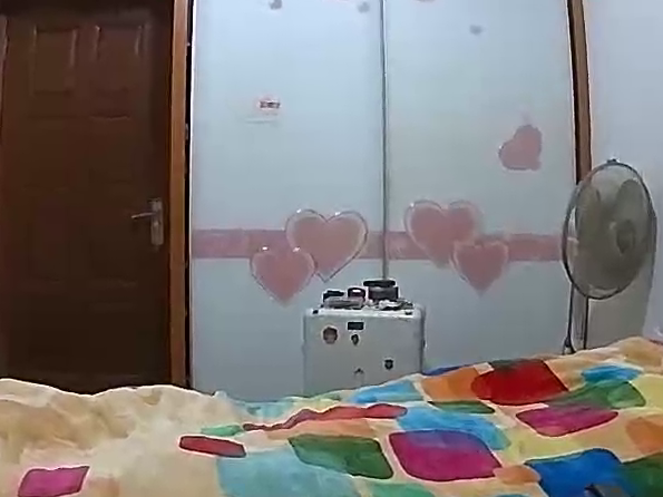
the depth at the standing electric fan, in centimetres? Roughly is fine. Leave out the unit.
193
